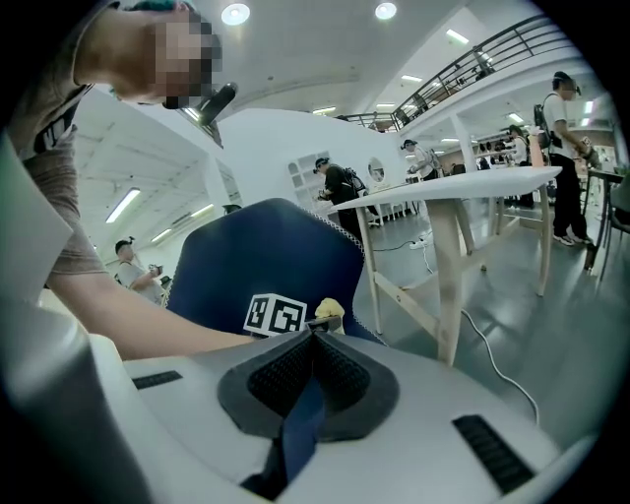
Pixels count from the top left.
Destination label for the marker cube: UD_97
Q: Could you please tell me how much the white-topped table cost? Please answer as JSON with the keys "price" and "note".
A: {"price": null, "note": "The photo can't show what the table cost, so I can't tell."}
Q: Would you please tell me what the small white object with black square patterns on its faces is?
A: It looks like a cube with printed fiducial markers on its faces.
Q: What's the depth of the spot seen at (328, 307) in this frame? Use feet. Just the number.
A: 1.1
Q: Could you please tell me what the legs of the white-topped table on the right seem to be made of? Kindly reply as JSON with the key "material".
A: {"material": "wood"}
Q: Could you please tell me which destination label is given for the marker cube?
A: It is UD_97.
